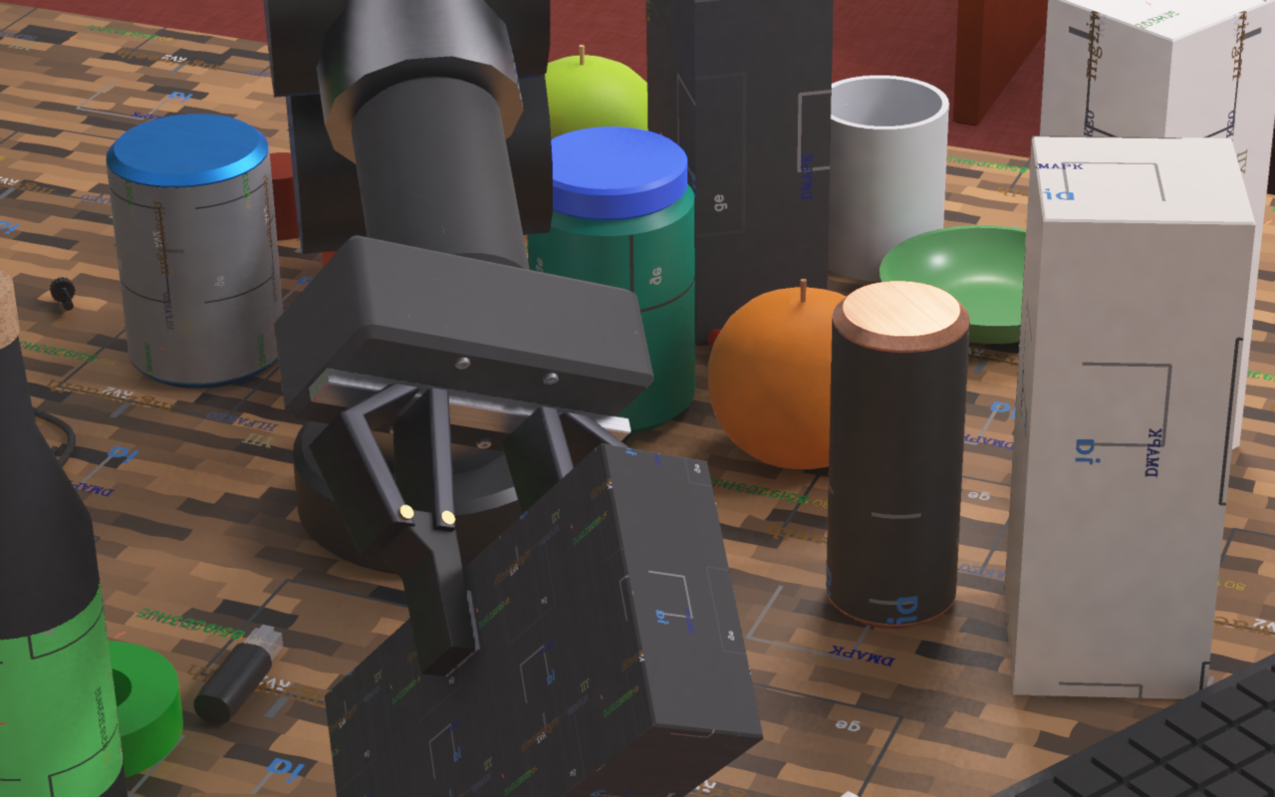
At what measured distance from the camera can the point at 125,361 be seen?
1.336 m

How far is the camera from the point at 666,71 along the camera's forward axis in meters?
1.333

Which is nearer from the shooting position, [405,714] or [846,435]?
[405,714]

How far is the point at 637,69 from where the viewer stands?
3.432 meters

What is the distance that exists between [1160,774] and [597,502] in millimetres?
296

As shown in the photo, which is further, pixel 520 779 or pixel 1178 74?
pixel 1178 74

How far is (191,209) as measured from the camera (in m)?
1.263

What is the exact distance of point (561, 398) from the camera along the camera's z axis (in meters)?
0.946

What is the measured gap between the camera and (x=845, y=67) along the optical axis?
11.248 ft

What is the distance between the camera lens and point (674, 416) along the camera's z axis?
127.6cm

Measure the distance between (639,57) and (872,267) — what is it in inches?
82.85

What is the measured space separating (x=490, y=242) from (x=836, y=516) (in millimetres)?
241

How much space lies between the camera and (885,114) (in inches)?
55.87

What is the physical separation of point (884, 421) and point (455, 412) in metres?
0.218

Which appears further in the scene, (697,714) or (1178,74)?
(1178,74)

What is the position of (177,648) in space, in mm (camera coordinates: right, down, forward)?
(-184, 100, 1129)

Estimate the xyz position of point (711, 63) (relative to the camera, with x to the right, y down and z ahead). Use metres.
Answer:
(0.033, -0.151, 1.270)

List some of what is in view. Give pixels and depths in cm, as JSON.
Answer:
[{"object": "can", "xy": [196, 248], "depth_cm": 127.2}]
